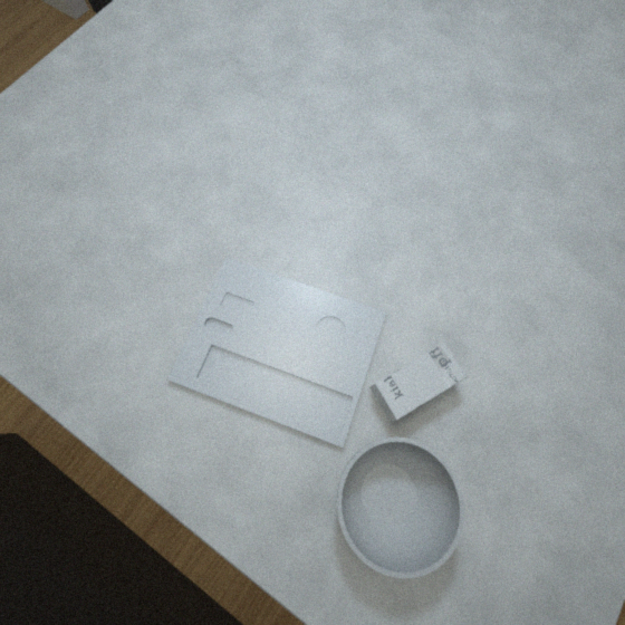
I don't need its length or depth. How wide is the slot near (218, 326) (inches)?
0.6 inches
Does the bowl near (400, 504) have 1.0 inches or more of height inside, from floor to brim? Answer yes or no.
yes
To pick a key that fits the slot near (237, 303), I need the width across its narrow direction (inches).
0.7 inches
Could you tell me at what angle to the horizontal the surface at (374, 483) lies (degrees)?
0°
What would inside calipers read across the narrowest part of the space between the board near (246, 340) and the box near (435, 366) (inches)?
0.3 inches
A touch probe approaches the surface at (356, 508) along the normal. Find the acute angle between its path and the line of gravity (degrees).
49°
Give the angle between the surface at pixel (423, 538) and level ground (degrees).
60°
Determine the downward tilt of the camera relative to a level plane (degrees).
72°
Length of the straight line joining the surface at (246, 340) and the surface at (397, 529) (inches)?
9.9 inches
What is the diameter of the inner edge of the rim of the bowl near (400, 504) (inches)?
4.2 inches
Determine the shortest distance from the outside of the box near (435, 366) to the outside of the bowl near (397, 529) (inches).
0.7 inches
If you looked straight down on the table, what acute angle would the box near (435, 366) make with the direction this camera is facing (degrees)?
59°
